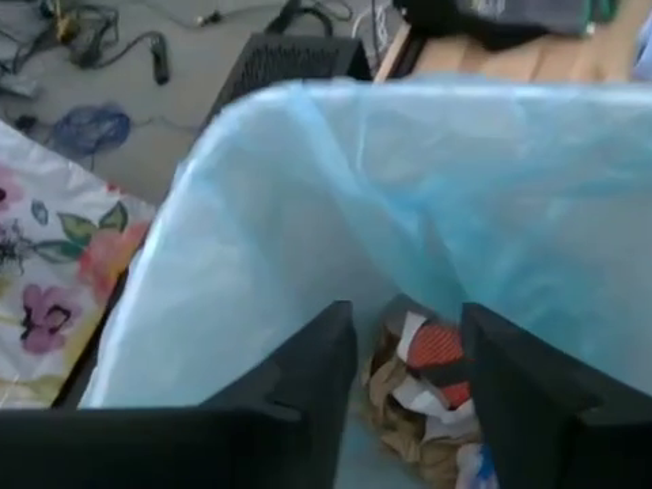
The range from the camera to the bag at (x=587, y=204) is 16.9 cm.
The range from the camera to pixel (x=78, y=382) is 124.3 cm.
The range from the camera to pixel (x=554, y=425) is 6.1 cm.
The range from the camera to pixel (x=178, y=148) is 164.2 cm.
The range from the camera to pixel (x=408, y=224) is 21.1 cm.
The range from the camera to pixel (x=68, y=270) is 109.4 cm.
